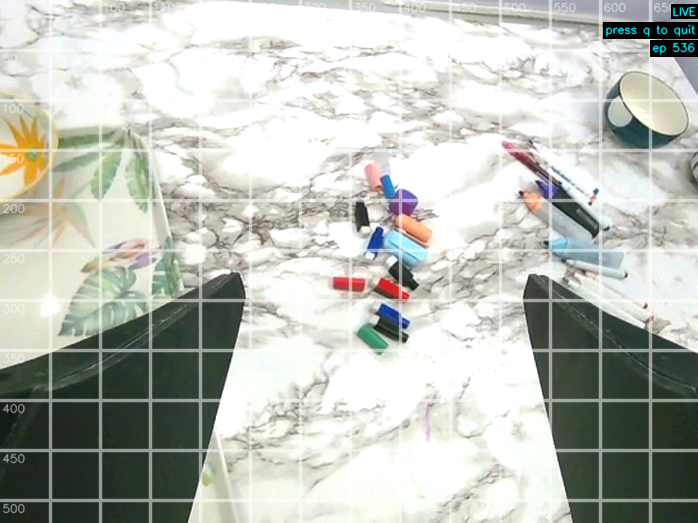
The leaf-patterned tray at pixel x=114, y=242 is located 15.1 in from the end effector's fingertips.
